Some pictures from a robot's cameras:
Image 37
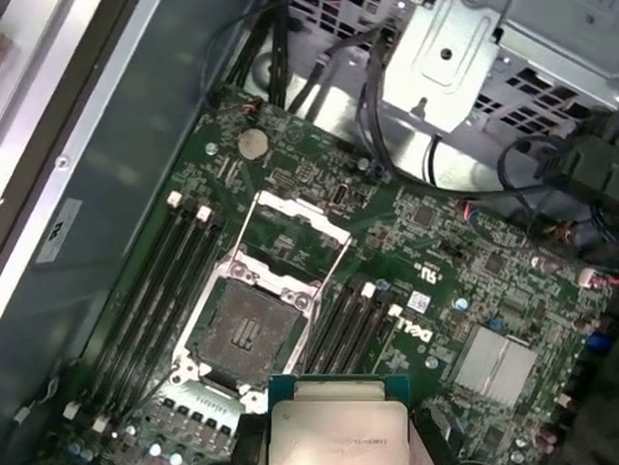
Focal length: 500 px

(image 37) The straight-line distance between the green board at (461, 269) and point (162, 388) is 21.4 cm.
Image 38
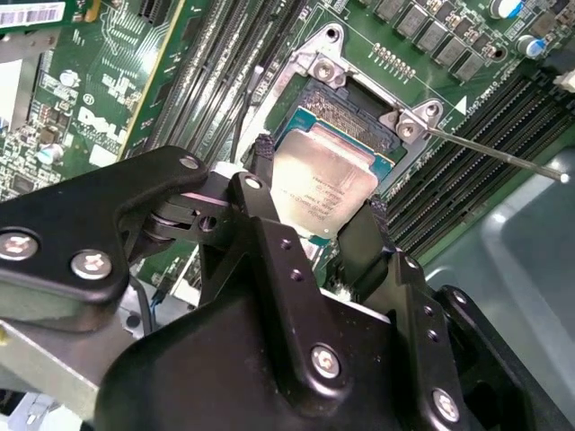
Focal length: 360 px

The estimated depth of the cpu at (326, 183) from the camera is 14.4 cm.
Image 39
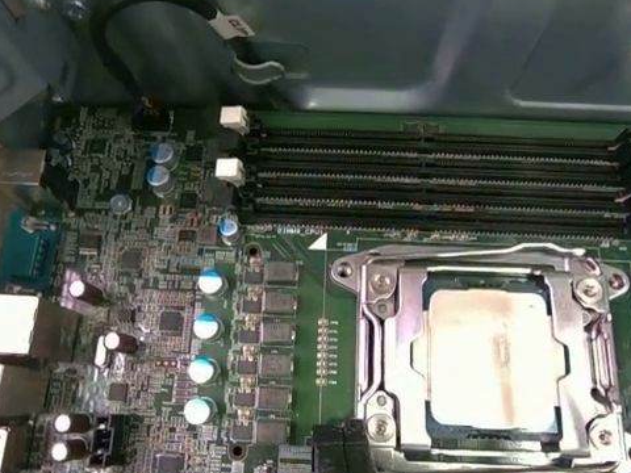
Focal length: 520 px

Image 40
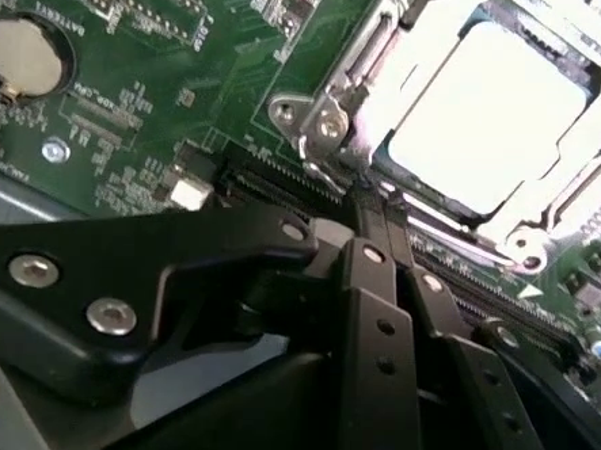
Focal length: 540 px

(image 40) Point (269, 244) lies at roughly 10.5 cm from the camera.
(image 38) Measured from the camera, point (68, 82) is 16.7 cm away.
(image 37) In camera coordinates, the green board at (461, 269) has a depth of 33.4 cm.
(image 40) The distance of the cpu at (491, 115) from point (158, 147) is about 9.5 cm.
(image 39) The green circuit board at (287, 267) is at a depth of 17.6 cm.
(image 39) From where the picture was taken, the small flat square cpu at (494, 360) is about 16.5 cm away.
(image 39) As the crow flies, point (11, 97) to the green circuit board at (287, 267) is 9.5 cm.
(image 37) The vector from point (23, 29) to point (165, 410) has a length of 27.8 cm.
